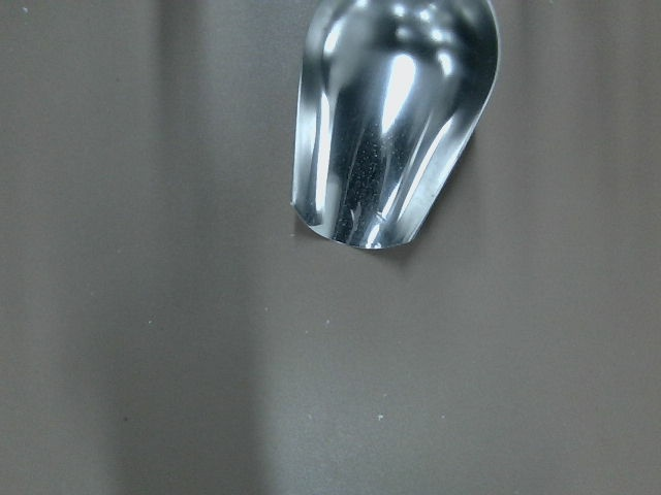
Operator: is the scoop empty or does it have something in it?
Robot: it's empty
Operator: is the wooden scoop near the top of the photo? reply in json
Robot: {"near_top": true, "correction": "the scoop is shiny metal, not wooden"}
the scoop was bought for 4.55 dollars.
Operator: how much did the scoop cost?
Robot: 4.55 dollars
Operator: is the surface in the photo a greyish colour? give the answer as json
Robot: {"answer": "yes"}
Operator: Please tell me the depth of the scoop at 387,124 as seen from the camera.
Robot: 25.5cm.
